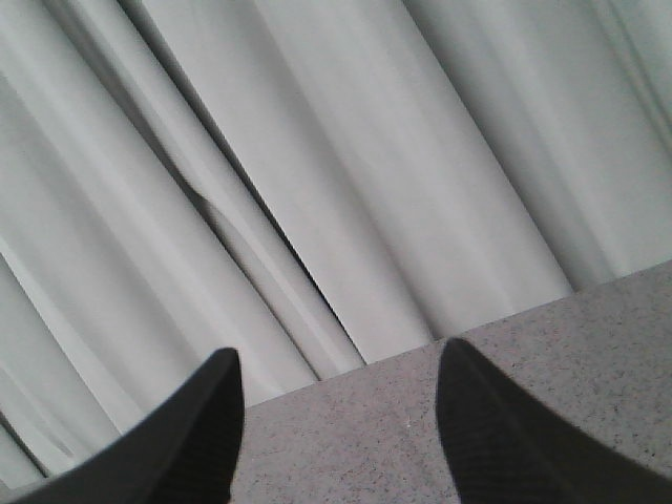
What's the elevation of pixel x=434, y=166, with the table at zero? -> 18.8 cm
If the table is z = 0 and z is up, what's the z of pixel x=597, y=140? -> 14.1 cm
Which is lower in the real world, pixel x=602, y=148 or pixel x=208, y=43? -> pixel x=602, y=148
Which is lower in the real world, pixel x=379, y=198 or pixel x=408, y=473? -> pixel x=408, y=473
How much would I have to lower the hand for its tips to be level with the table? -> 23.7 cm
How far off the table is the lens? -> 29.0 cm
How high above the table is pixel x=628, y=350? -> 0.0 cm
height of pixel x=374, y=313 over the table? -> 6.1 cm
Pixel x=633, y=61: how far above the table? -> 18.8 cm
